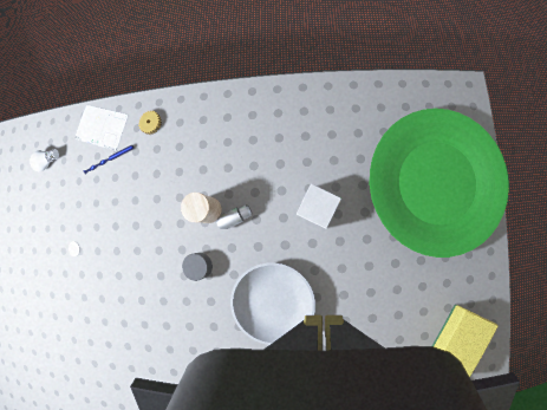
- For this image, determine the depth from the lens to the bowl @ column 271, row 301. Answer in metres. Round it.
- The bowl @ column 271, row 301 sits about 0.43 metres away.
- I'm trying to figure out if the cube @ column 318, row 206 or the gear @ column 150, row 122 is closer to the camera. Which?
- The nearer one is the cube.
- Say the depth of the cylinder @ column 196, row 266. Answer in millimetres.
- Looks like 426 millimetres.
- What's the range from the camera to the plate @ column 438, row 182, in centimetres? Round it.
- That's 42 centimetres.
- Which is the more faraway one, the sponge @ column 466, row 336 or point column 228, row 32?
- That would be point column 228, row 32.
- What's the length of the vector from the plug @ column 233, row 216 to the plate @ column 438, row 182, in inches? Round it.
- Best guess: 10 inches.
